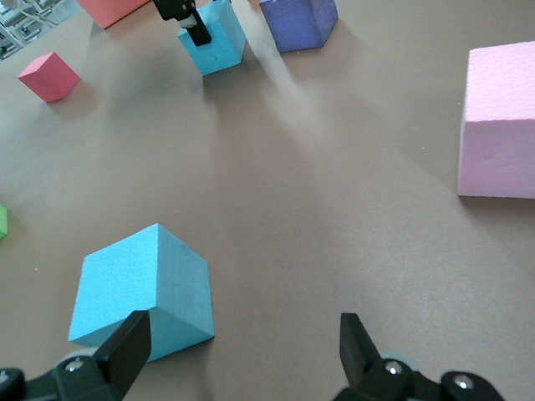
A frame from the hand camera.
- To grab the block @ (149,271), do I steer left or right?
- left
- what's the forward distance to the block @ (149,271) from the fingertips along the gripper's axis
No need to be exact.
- ~3 cm
